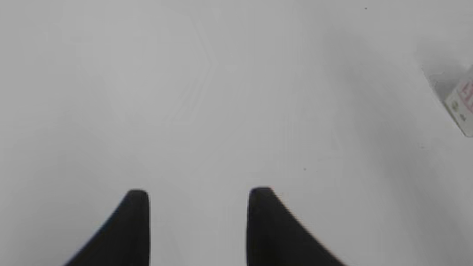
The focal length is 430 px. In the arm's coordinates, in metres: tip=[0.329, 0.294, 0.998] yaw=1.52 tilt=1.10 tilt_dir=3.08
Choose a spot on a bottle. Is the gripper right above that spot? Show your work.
Bottle: at (462, 99)
Spot straight below the gripper: below the picture
Error right in the picture ≈ 0.279 m
Error up in the picture ≈ 0.240 m
Picture right, in the arm's axes = (cos(yaw), sin(yaw)) = (cos(1.52), sin(1.52)) = (0.051, 0.999)
Picture up, in the arm's axes = (-sin(yaw), cos(yaw)) = (-0.999, 0.051)
Move = error right × picture right + error up × picture up = 0.279 × (0.051, 0.999) + 0.240 × (-0.999, 0.051) = (-0.226, 0.291) m
New position = tip + move = (0.329, 0.294) + (-0.226, 0.291) = (0.103, 0.585) m
Distance to move = √((-0.226)² + 0.291²) = 0.368 m
Lined up (within 0.02 m)? 0.368 ≥ 0.02, so no
